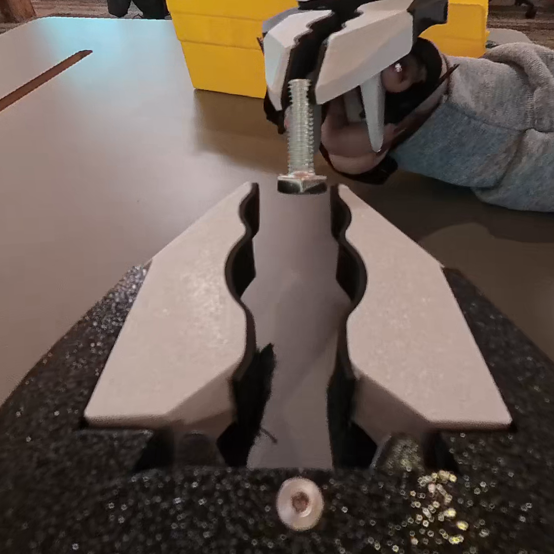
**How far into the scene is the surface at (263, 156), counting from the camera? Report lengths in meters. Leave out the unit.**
0.319

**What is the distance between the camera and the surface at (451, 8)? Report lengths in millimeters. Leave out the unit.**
276

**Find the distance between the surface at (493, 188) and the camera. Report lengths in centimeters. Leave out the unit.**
25.0

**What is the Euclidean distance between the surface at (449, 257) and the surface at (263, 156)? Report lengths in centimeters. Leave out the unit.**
16.7

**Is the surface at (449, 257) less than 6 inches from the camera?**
no

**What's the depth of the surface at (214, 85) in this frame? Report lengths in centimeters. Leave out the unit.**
40.0

